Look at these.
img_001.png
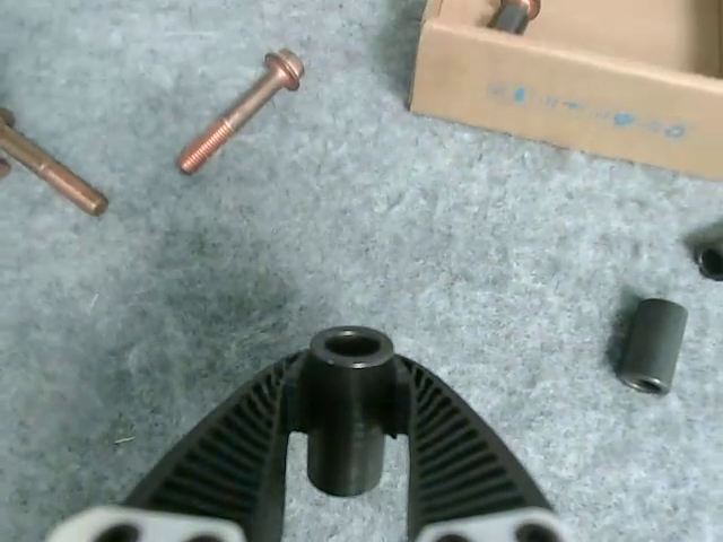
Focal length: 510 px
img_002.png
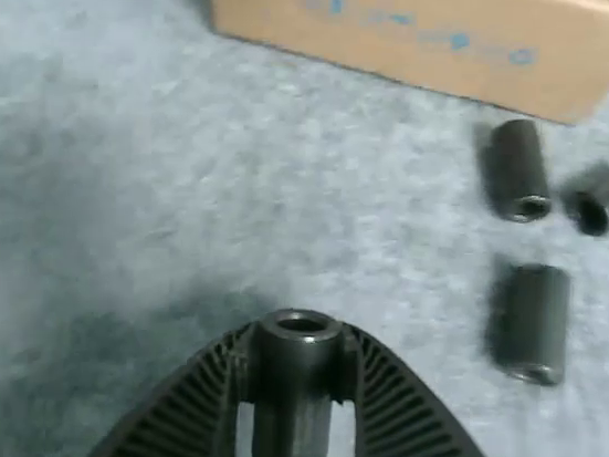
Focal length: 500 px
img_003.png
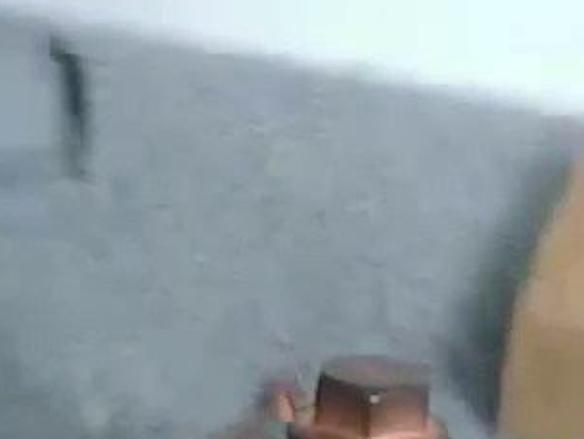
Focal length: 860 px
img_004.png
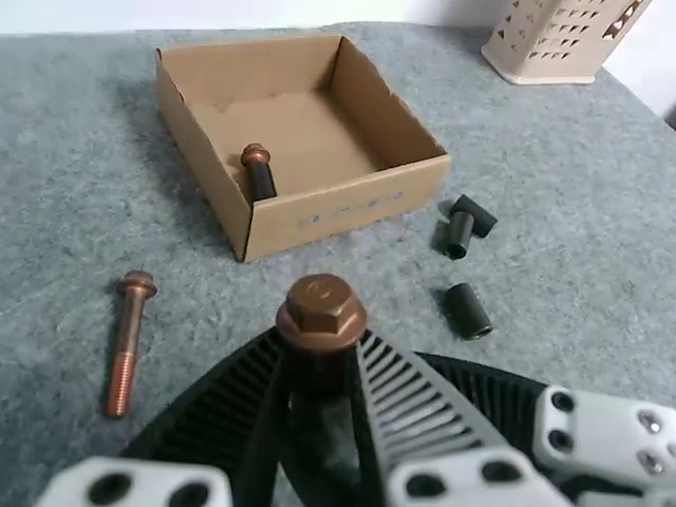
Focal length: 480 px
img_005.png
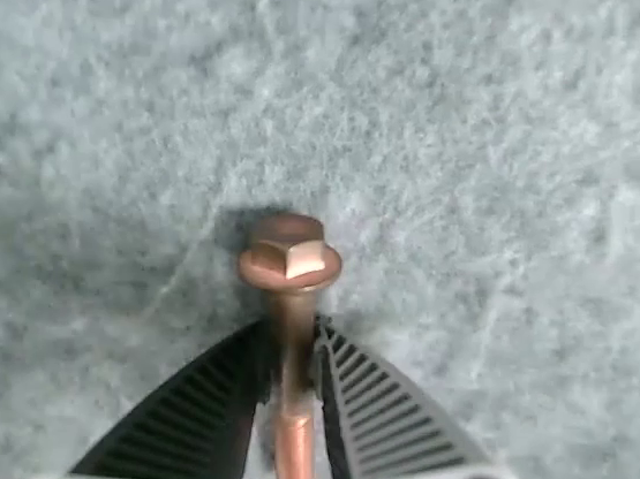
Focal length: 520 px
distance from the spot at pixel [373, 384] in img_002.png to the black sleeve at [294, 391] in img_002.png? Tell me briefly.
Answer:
My estimate is 1.9 cm.
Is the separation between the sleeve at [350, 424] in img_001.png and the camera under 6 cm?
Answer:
No.
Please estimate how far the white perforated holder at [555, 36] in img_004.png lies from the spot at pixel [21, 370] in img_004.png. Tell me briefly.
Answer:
~52.1 cm
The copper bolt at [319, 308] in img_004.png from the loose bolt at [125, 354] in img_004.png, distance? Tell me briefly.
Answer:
About 16.2 cm.
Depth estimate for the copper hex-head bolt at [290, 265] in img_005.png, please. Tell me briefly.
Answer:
Somewhere near 9.6 cm.
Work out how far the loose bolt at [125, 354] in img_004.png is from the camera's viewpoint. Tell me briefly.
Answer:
Close to 23.6 cm.
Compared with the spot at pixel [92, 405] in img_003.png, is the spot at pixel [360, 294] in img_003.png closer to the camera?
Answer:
No.
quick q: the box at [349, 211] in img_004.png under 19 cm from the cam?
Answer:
No.
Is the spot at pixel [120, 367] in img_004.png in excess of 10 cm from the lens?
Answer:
Yes.
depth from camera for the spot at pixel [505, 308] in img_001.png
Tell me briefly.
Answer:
Roughly 21.0 cm from the viewpoint.
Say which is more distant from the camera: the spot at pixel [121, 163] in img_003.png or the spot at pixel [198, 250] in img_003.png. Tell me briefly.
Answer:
The spot at pixel [121, 163] in img_003.png sits farther back.
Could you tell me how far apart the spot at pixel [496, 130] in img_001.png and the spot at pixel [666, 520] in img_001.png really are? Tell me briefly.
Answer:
They're about 17.3 cm apart.
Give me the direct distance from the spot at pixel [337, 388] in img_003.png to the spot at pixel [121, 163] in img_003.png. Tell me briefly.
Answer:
They're about 30.2 cm apart.
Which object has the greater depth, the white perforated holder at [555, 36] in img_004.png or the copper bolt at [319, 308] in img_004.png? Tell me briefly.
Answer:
The white perforated holder, it's more distant.
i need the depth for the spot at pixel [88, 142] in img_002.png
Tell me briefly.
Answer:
Maybe 17.7 cm.
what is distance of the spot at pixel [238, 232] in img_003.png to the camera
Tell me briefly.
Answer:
It's 34.8 cm away.
